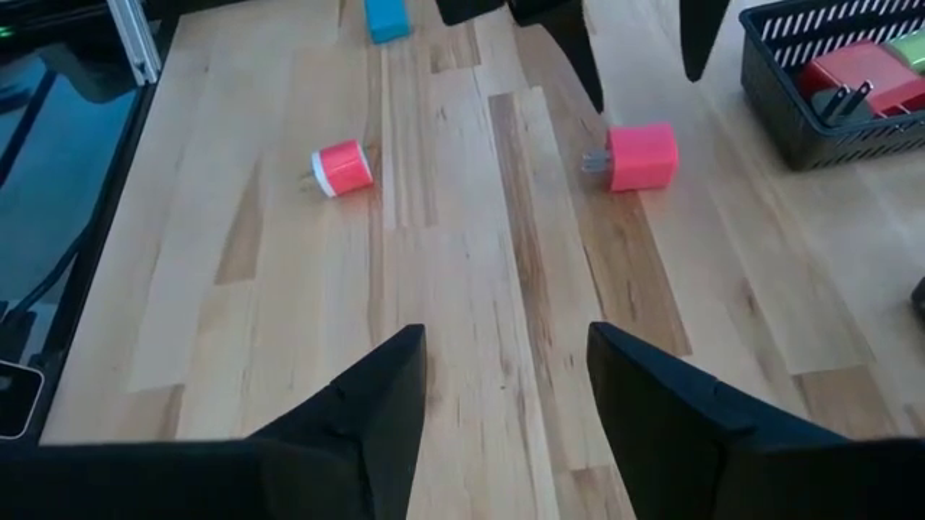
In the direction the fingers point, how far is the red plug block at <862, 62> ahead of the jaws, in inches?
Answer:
9.0 inches.
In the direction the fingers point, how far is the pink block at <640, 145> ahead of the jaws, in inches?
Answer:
8.0 inches.
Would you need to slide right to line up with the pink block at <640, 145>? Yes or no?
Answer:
Yes.
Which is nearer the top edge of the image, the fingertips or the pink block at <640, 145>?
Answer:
The pink block at <640, 145>.
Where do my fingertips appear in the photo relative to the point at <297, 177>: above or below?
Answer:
Below.
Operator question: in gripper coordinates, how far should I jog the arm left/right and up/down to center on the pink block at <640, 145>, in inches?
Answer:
3.7 inches right, 0.9 inches up.
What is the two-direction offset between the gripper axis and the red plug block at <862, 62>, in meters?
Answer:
0.238 meters right, 0.072 meters up.
